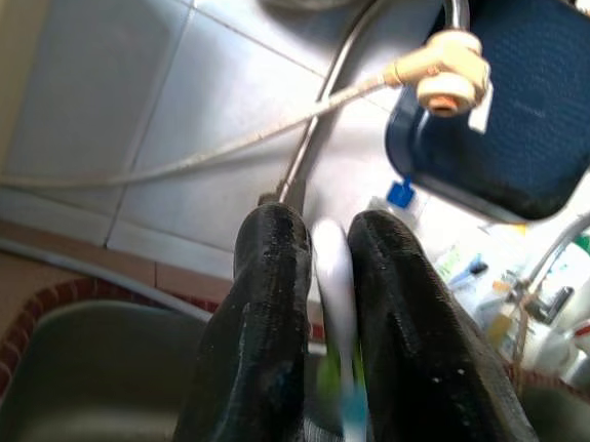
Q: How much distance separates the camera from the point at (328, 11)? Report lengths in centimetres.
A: Around 46.4 centimetres.
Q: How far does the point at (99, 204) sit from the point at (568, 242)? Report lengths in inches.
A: Around 27.7 inches.
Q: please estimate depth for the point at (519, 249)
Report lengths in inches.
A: Around 23.6 inches.
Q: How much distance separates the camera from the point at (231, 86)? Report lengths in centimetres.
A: Around 45.5 centimetres.
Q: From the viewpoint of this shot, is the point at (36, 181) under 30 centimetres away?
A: No.
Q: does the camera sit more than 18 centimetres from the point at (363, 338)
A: No.
